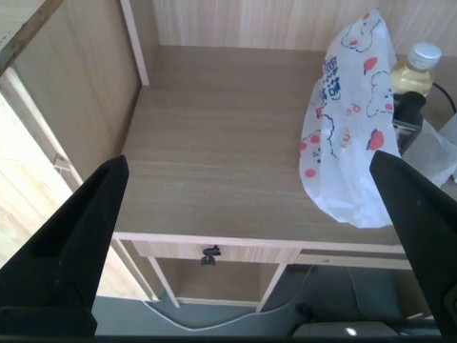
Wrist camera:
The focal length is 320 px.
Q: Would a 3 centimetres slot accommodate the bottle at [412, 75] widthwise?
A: nope
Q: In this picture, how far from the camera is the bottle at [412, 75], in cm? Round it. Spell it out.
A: forty-six centimetres
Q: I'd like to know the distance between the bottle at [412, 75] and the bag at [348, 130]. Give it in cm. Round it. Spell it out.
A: thirteen centimetres
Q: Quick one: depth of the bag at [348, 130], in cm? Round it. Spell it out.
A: forty-five centimetres
